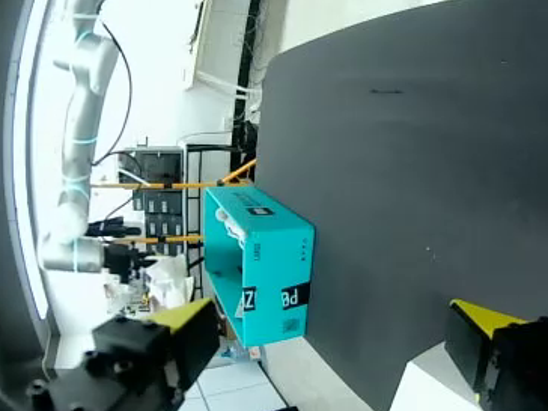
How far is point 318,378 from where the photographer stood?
222.0 cm

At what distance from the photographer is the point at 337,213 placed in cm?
58.7

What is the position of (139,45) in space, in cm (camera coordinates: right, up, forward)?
(-146.6, 160.5, 278.8)

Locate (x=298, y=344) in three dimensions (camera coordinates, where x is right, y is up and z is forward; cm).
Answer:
(17.4, -115.7, 247.2)

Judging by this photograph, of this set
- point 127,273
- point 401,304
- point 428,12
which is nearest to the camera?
point 428,12

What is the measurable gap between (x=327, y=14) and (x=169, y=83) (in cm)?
183.0

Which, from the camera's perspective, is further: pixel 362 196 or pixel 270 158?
pixel 270 158

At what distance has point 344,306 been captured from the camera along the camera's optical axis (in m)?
0.580

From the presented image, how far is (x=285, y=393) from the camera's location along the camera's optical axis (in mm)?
2859

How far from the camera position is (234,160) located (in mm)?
3482

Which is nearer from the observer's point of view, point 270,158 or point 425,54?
point 425,54

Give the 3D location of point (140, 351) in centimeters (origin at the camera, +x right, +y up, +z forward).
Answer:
(-3.6, -3.7, 7.0)

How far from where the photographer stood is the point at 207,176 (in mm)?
3436

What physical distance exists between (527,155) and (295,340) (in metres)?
2.560

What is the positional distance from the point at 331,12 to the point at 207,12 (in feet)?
3.737

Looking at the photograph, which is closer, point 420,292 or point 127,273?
point 420,292

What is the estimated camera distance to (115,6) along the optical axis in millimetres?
2546

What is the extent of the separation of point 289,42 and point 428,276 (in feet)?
8.364

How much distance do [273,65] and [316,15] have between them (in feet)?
5.271

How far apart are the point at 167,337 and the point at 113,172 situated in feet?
10.875

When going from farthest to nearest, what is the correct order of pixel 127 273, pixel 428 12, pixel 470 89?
1. pixel 127 273
2. pixel 428 12
3. pixel 470 89

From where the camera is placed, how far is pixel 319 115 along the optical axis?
634 millimetres

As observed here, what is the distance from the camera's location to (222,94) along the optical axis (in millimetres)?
3306
